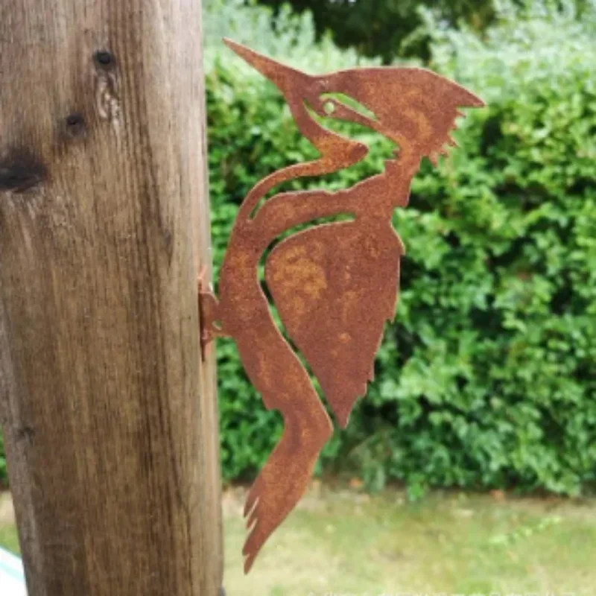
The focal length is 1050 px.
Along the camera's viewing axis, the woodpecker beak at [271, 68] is 40.8 cm out.
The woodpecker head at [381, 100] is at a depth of 40.8 cm.
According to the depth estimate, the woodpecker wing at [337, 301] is 42.1 cm from the camera.
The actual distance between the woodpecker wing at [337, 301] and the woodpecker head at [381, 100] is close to 8.1 cm.
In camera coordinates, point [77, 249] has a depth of 39.5 cm.
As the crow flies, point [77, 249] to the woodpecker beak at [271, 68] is 10.2 cm.
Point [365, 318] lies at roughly 42.2 cm from the camera.
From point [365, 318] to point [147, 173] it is 10.4 cm.
